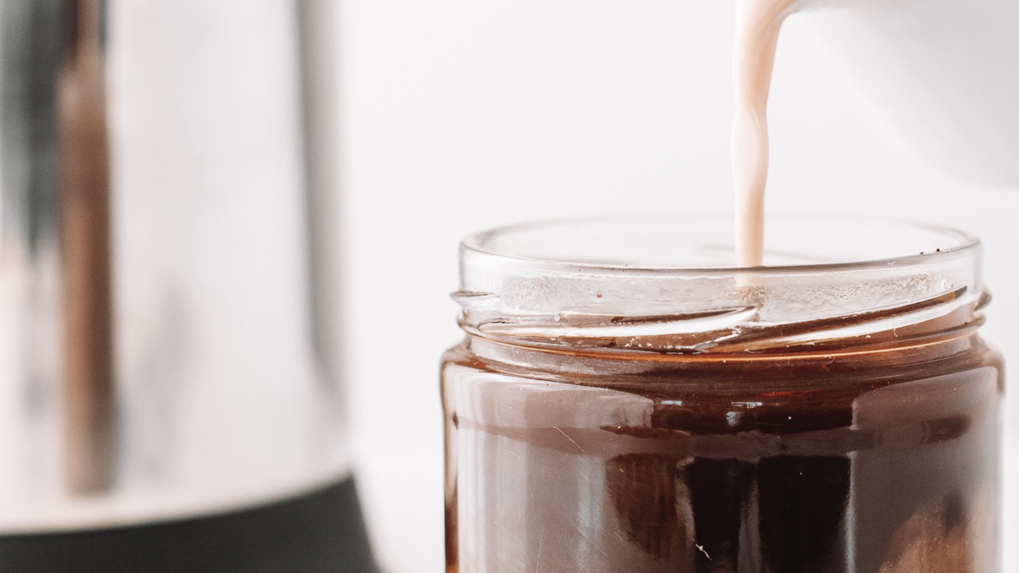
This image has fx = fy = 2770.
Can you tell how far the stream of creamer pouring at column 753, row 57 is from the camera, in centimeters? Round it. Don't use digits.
Forty-five centimetres.
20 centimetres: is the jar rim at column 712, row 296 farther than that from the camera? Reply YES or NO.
YES.
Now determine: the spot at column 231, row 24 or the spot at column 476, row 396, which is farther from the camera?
The spot at column 231, row 24.
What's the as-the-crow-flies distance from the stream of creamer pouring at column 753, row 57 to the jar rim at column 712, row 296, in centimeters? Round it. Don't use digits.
Five centimetres.
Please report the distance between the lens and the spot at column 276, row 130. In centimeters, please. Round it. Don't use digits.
Fifty-nine centimetres.
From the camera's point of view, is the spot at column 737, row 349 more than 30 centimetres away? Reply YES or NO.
YES.
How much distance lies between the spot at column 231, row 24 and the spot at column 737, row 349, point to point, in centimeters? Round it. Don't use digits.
Twenty-one centimetres.
